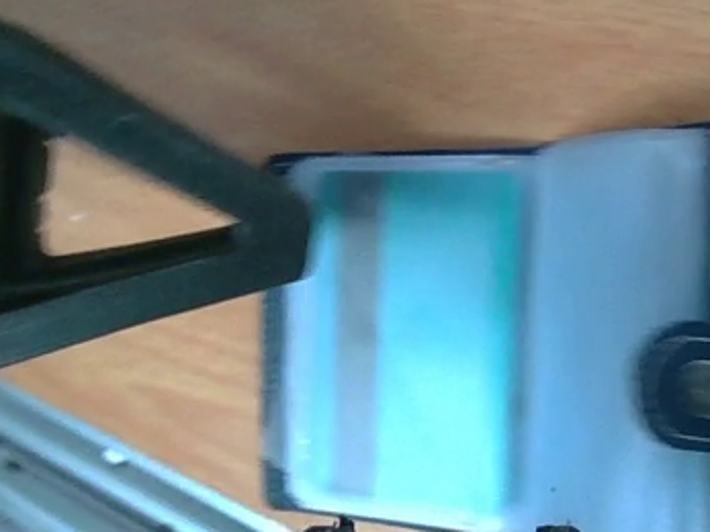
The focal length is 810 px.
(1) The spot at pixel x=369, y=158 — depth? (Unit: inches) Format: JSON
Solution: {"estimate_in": 8.3}
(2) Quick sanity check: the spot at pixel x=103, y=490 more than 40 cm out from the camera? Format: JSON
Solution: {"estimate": false}
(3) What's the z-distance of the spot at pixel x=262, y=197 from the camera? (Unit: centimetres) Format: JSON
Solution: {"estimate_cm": 15.8}
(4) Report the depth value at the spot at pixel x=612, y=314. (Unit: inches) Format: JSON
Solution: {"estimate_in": 7.1}
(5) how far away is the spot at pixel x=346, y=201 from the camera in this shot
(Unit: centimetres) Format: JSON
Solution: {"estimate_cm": 21.2}
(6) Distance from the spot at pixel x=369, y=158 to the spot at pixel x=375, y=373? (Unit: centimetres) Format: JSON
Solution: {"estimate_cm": 5.6}
